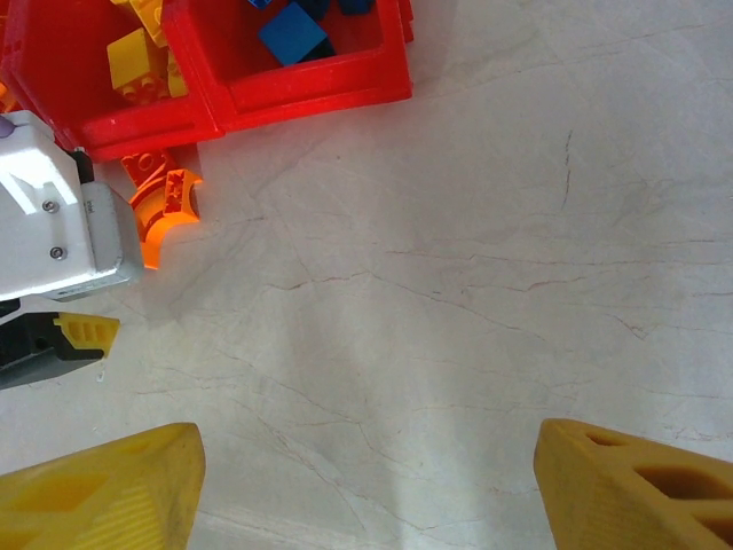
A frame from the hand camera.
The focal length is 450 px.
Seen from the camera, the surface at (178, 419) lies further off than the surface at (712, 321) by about 7.7 cm.
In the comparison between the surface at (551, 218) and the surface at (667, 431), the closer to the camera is the surface at (667, 431).
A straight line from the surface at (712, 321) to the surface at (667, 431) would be 5.6 cm long.
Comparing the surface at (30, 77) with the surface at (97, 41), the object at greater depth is the surface at (97, 41).
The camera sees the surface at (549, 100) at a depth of 25.3 cm.
